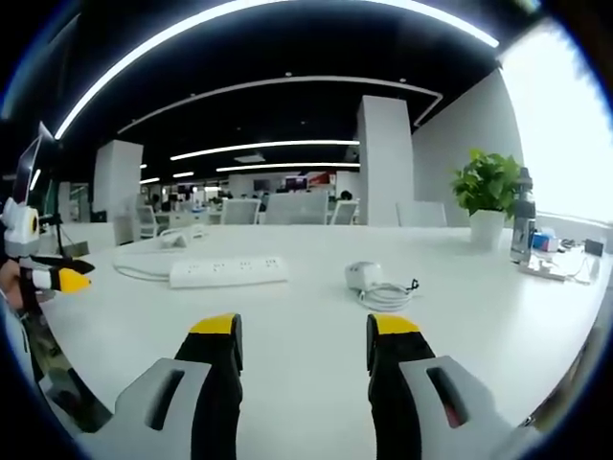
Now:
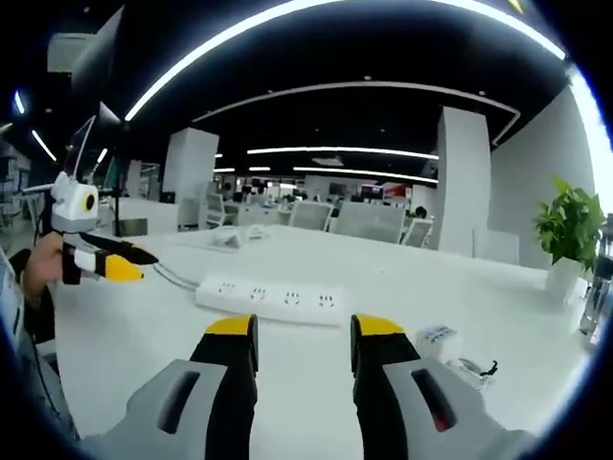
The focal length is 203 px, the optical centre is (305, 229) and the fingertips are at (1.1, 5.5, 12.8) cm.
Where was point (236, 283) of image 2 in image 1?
[199, 264]
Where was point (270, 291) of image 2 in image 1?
[228, 264]
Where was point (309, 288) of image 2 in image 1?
[257, 258]
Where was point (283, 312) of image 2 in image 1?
[240, 279]
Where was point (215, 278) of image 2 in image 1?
[181, 263]
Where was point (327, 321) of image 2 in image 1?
[276, 278]
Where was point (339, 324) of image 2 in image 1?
[286, 278]
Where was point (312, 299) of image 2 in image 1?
[261, 263]
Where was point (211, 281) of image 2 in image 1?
[179, 266]
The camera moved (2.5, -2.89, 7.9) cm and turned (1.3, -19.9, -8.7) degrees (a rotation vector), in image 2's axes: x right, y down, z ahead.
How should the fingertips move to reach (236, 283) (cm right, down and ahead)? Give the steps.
Match in image 1: (199, 264)
Lens distortion: too large to triangulate
Estimated depth ≈ 26.7 cm
Right of the camera ≈ -9.7 cm
Down from the camera ≈ 7.6 cm
Offset = (right, down, depth) - fingertips = (-9.7, 7.6, 26.7) - (1.1, 5.5, 12.8) = (-10.8, 2.1, 13.9) cm
If I closed now, would that point be between the fingertips? no
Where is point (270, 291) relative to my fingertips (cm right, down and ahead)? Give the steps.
Match in image 1: (228, 264)
Lens distortion: small
Corrected for the turn = (228, 264) rotated by (-1.3, 19.9, 8.7) degrees = (297, 260)
Disparity in y = 260 - 291 = -31 px
Pixels from centre = 260 - 229 = 31 px
Depth = (focal length * move down - pixels from centre * move ahead) / disparity = (203 * (-2.89) - 31 * 7.9) / (-31) = (-586.67 - 244.9) / (-31) = -831.57 / (-31) = 26.8 cm
Right of the camera ≈ -4.8 cm
Down from the camera ≈ 8.6 cm
Offset = (right, down, depth) - fingertips = (-4.8, 8.6, 26.8) - (1.1, 5.5, 12.8) = (-5.9, 3.1, 14.0) cm
If I closed now, would that point be between the fingertips? no
